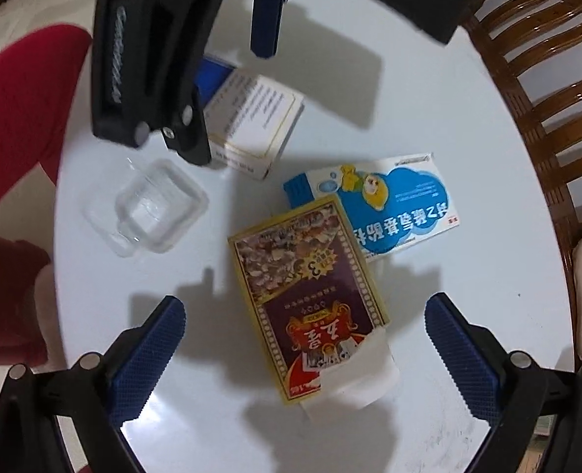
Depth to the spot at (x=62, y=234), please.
14.0 centimeters

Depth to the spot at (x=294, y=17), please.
22.4 centimeters

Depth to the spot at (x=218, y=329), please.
15.2 centimeters

